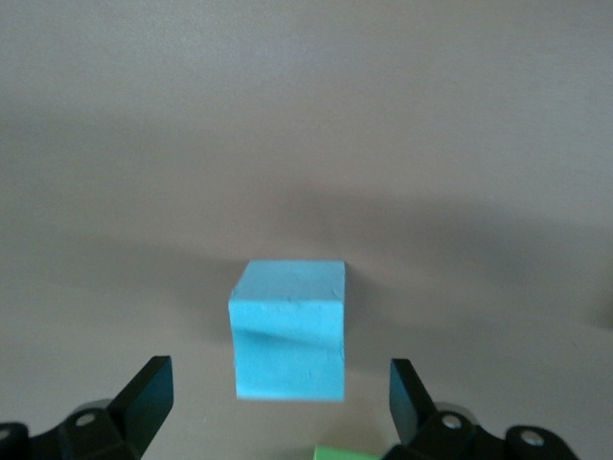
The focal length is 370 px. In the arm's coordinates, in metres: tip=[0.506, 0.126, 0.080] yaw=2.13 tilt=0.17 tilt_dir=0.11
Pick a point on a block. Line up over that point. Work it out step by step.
Block: pixel (285, 306)
Where the gripper would land: (290, 339)
Offset right in the picture ≈ -0.001 m
Offset up in the picture ≈ 0.019 m
Picture right, in the arm's axes = (cos(yaw), sin(yaw)) = (cos(2.13), sin(2.13)) = (-0.531, 0.848)
Picture up, in the arm's axes = (-sin(yaw), cos(yaw)) = (-0.848, -0.531)
Move = offset right × picture right + offset up × picture up = -0.001 × (-0.531, 0.848) + 0.019 × (-0.848, -0.531) = (-0.016, -0.011) m
Goal = tip + move = (0.506, 0.126) + (-0.016, -0.011) = (0.490, 0.115) m
Length of the move = √((-0.016)² + (-0.011)²) = 0.019 m
Lined up before moving (within 0.02 m)? 0.019 < 0.02, so yes
